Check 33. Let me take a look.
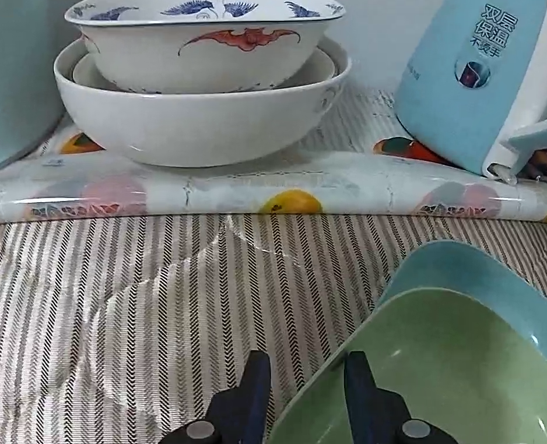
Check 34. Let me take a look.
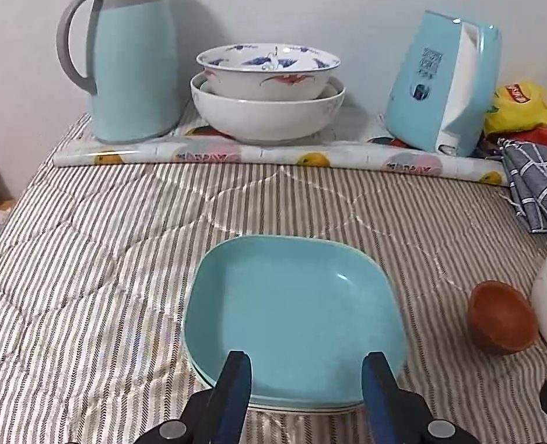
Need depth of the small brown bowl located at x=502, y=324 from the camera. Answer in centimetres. Roughly 26.0 cm
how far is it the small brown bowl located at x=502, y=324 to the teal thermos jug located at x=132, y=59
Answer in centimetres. Roughly 48.4 cm
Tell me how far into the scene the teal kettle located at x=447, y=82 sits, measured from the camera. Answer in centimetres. Roughly 39.5 cm
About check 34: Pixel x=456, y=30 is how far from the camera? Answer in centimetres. Roughly 36.0 cm
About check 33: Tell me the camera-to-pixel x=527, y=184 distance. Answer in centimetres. Roughly 25.8 cm
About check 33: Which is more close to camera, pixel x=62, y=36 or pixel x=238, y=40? Pixel x=238, y=40
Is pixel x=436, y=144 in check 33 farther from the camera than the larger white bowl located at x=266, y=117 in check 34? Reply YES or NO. NO
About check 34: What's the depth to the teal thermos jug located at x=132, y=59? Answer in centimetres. Roughly 37.8 cm
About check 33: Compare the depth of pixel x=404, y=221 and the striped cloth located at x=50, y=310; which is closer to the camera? The striped cloth located at x=50, y=310
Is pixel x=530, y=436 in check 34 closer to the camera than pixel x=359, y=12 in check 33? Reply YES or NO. YES
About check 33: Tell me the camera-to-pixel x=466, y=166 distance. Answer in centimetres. Roughly 27.2 cm
